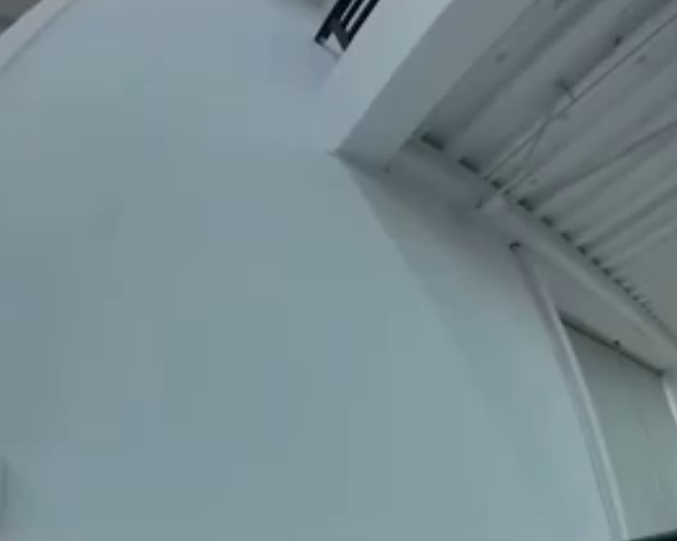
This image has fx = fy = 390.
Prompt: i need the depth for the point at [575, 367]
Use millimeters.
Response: Around 1585 millimeters.

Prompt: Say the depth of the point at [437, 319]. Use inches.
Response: Around 47.2 inches.

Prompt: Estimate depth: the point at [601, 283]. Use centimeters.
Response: Around 248.5 centimeters.

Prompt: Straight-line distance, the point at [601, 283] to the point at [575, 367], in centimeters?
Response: Around 121.6 centimeters.

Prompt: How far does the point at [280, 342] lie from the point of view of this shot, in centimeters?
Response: Around 79.9 centimeters.

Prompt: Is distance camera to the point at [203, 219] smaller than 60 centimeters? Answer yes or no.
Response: No.

